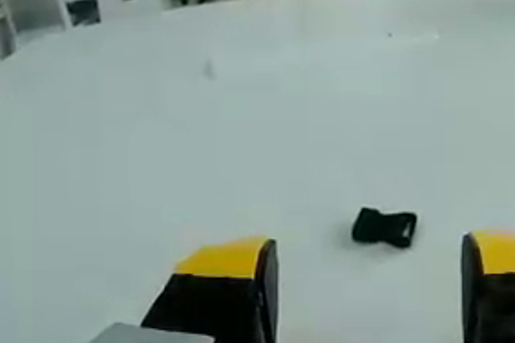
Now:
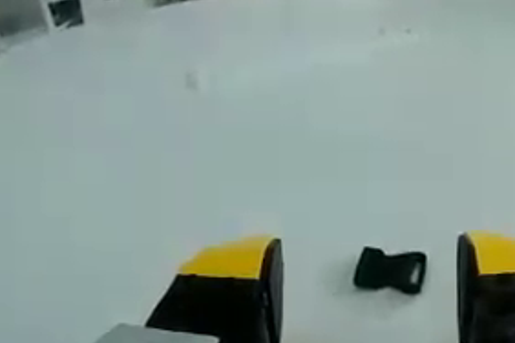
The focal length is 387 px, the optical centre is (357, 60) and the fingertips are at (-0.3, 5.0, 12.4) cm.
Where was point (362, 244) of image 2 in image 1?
[360, 206]
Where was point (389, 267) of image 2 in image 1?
[384, 224]
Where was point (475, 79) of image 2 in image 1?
[477, 76]
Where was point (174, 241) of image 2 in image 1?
[182, 233]
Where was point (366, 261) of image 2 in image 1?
[363, 220]
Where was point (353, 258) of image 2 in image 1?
[351, 218]
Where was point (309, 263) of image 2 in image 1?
[312, 223]
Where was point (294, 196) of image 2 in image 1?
[299, 183]
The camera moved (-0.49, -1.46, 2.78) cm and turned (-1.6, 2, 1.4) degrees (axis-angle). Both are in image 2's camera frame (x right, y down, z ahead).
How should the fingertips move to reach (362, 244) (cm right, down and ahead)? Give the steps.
Same point in image 1: (360, 206)
Lens distortion: too large to triangulate
Estimated depth ≈ 17.0 cm
Right of the camera ≈ 0.3 cm
Down from the camera ≈ 8.8 cm
From the fingertips = (right, down, depth) - fingertips = (0.3, 8.8, 17.0) - (-0.3, 5.0, 12.4) = (0.6, 3.8, 4.6) cm
Would closing now pinch that exact spot? no
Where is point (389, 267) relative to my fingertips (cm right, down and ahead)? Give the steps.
Same point in image 1: (384, 224)
Lens distortion: too large to triangulate
Estimated depth ≈ 15.0 cm
Right of the camera ≈ 1.4 cm
Down from the camera ≈ 8.9 cm
From the fingertips = (right, down, depth) - fingertips = (1.4, 8.9, 15.0) - (-0.3, 5.0, 12.4) = (1.7, 3.9, 2.6) cm
Would closing now pinch that exact spot? no
